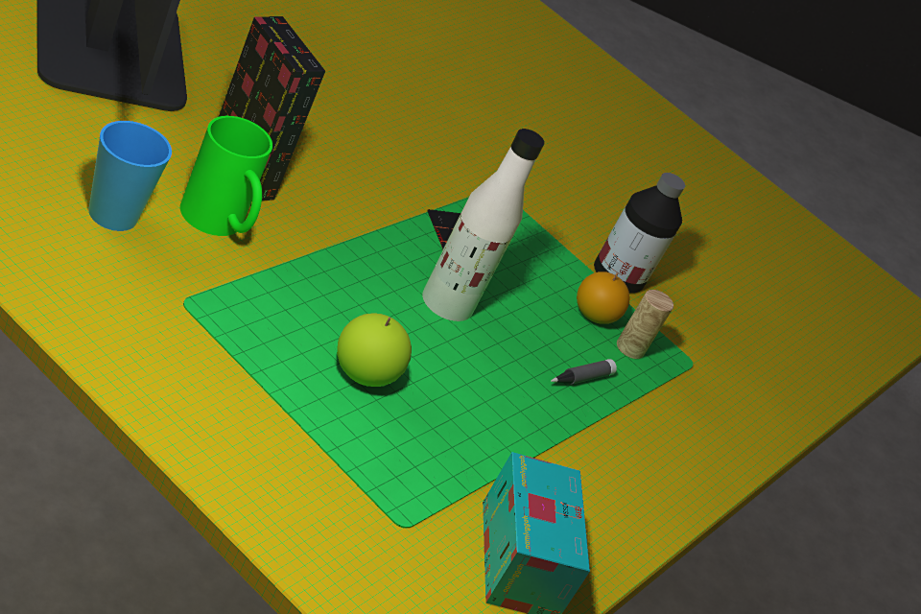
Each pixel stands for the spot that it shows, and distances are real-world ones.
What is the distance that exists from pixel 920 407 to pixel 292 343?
2450 millimetres

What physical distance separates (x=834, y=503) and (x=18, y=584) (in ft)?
5.572

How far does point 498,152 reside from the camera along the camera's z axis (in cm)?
206.8

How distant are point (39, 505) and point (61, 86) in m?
0.971

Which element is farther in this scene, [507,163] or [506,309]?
[506,309]

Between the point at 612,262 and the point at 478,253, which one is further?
the point at 612,262

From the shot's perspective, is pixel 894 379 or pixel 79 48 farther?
pixel 894 379

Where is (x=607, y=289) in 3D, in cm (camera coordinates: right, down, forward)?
(16.5, -2.0, 183.4)

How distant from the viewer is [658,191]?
6.160ft

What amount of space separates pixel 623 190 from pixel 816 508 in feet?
4.693

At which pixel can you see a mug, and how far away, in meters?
[226, 177], 1.679 meters

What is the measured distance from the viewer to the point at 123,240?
1665 mm

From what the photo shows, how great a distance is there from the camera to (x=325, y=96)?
201.1 cm

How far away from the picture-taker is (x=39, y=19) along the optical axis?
188.3 centimetres

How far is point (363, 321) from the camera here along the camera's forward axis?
1.609 meters

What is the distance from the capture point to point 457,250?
1722 millimetres

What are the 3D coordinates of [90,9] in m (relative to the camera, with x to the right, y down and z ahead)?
(-0.429, -0.346, 1.893)

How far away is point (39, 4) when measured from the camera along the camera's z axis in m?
1.906

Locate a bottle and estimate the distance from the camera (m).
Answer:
(643, 233), 1.885 m
